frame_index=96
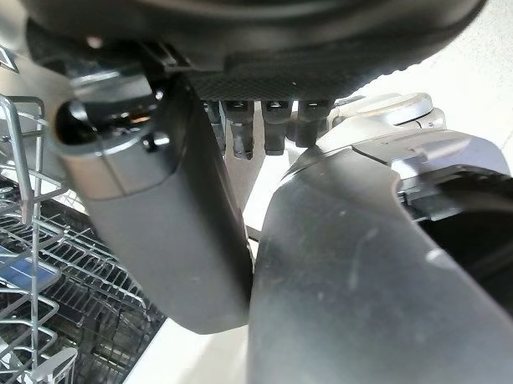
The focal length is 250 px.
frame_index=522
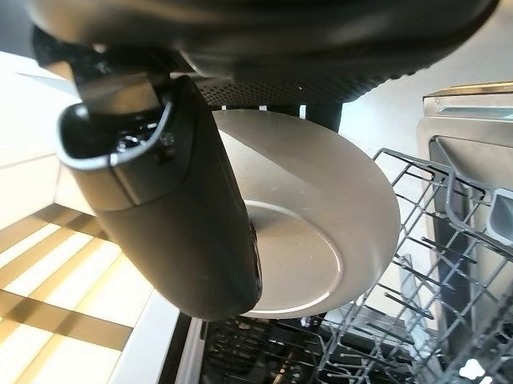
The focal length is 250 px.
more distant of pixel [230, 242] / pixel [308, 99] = Pixel [308, 99].
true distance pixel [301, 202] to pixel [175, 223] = 63 mm.
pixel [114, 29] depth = 45 mm.
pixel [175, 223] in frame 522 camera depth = 59 mm.
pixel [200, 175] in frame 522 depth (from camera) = 57 mm.
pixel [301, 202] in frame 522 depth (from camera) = 109 mm.
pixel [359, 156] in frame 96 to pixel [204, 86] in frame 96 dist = 70 mm.
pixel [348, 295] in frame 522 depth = 138 mm.
